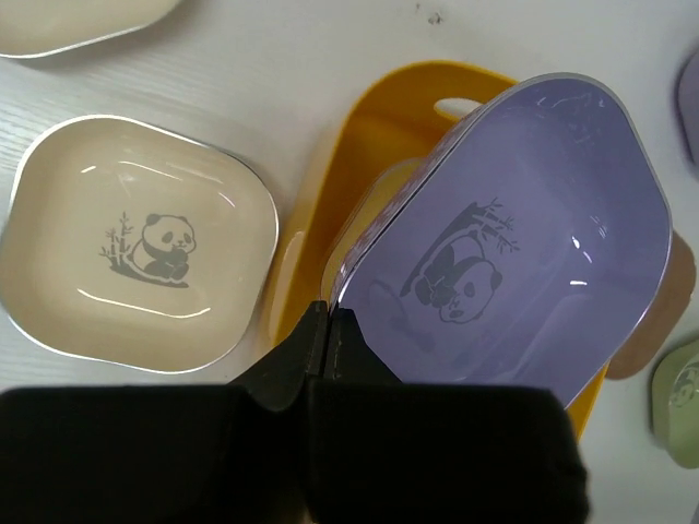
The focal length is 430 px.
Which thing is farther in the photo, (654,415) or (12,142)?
(654,415)

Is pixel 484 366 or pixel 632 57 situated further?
pixel 632 57

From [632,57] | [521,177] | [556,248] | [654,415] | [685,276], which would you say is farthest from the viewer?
[654,415]

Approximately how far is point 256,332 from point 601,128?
24.7 cm

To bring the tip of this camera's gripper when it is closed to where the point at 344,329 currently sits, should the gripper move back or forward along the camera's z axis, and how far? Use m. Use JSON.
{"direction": "back", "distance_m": 0.033}

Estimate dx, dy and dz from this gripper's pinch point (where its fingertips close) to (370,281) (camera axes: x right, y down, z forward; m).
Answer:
(0.014, -0.011, 0.015)

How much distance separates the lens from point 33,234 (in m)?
0.256

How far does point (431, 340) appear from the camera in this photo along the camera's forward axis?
18.9cm

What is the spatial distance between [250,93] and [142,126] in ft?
0.245

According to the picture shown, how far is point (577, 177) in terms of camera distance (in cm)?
18.0

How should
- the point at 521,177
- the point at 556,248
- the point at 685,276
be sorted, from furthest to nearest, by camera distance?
the point at 685,276 > the point at 556,248 > the point at 521,177

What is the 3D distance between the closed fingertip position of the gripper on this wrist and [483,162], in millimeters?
84

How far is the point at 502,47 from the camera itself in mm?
327

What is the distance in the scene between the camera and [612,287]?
19.8cm

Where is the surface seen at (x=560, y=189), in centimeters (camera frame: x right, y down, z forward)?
(9.1, -3.3, 18.4)

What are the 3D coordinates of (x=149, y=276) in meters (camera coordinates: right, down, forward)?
(-0.134, 0.007, 0.286)

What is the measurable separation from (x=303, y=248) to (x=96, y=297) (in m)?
0.168

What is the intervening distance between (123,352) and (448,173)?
24.0cm

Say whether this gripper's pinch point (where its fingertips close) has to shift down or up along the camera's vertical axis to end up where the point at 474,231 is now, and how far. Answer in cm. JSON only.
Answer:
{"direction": "up", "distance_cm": 3.1}

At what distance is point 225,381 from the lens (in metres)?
0.317

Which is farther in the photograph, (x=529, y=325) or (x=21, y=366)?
(x=21, y=366)

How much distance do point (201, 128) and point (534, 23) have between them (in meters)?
0.266

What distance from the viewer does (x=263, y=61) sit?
28.0cm

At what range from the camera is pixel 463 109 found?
277 mm

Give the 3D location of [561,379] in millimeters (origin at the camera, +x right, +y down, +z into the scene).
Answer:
(99, 53, 199)

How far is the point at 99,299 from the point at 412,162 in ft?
0.739

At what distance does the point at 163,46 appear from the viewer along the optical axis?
261 millimetres
